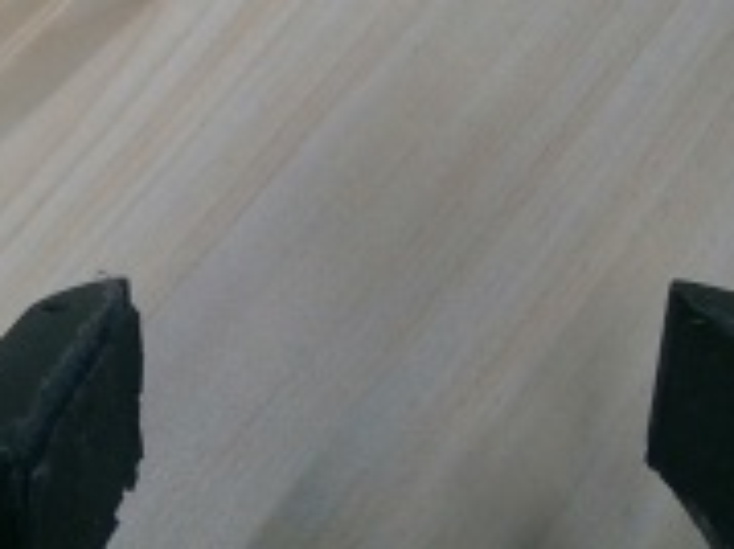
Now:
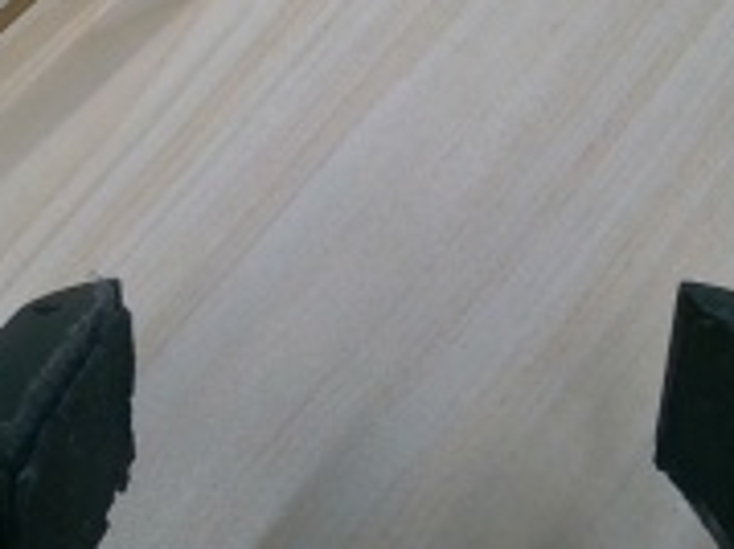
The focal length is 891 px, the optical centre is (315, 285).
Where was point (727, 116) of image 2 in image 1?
[682, 118]
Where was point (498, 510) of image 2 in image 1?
[457, 510]
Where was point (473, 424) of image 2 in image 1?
[432, 425]
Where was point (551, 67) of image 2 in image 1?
[510, 69]
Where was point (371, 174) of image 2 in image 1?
[331, 175]
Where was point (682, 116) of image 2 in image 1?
[638, 118]
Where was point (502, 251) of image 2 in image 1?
[461, 253]
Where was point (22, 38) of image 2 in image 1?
out of view
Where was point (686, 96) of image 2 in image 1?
[642, 98]
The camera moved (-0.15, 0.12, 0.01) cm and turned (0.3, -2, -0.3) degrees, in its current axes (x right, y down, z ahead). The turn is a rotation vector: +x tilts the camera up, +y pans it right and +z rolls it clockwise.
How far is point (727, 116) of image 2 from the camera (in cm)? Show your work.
Match in image 1: (682, 118)
Lens distortion: small
With the camera's turn undone = (682, 118) rotated by (-0.3, 2, 0.3) degrees = (719, 122)
Shift in x = 719 − 727 = -8 px, too small to triangulate
Estimated depth ≈ 15.2 cm
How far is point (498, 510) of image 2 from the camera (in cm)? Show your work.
Match in image 1: (457, 510)
Lens distortion: small
With the camera's turn undone = (457, 510) rotated by (-0.3, 2, 0.3) degrees = (488, 517)
Shift in x = 488 − 498 = -10 px
Pixels from centre = 488 − 315 = 173 px
Depth = (focal length × move right − pixels from centre × move ahead) / shift = (891 × (-0.15) − 173 × 0.01) / (-10) = (-133.65 − 1.73) / (-10) = -135.38 / (-10) = 13.5 cm
